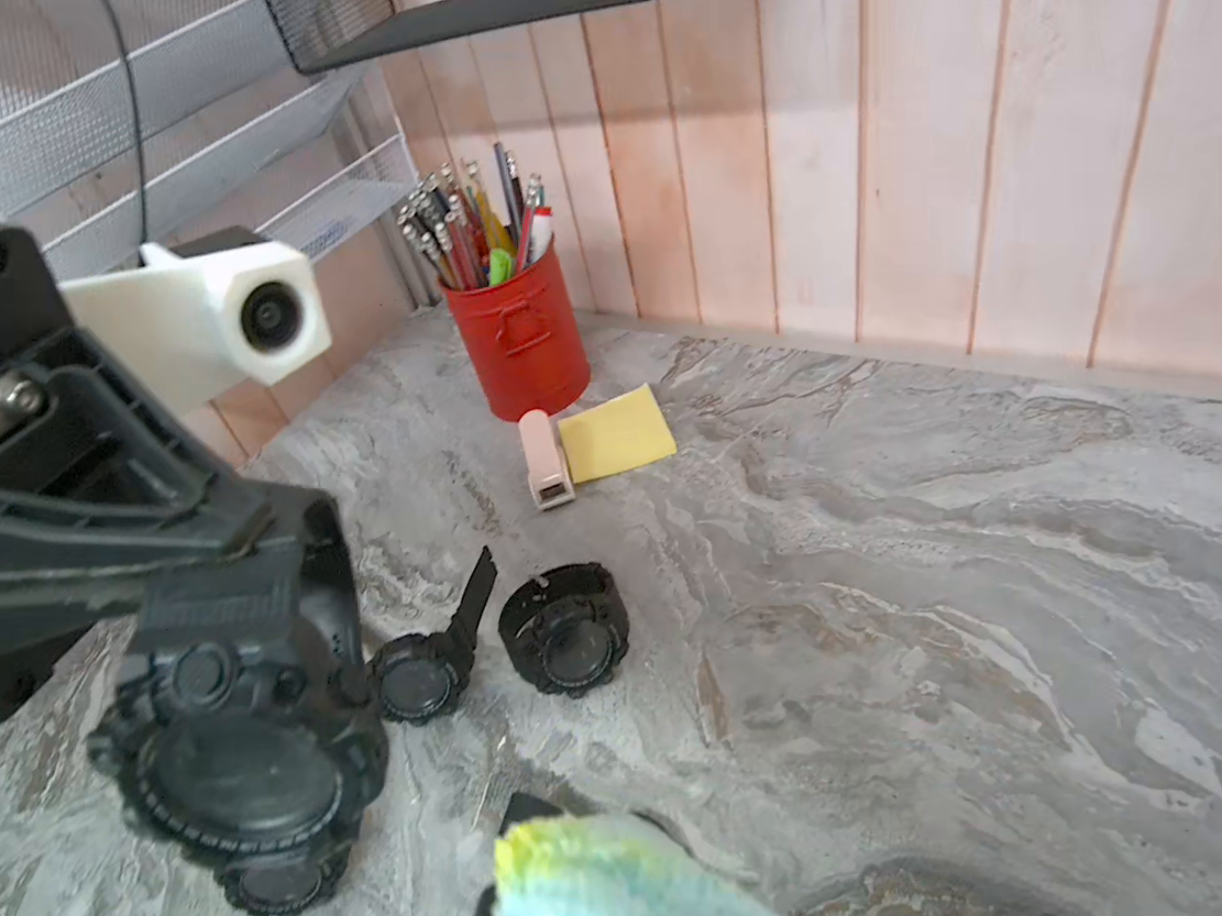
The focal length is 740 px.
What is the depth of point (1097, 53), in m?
0.391
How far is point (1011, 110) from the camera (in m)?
0.429
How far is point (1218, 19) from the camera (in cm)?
35.7
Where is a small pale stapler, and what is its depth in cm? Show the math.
Location: (546, 462)
Opposite edges: (530, 410), (556, 506)
Span in pixels = sqrt((556 - 530)^2 + (506 - 410)^2) = 99 px
True span: about 7.2 cm
Distance from the camera = focal length * true span / span in pixels = 740 * 7.2 / 99 = 53.8 cm
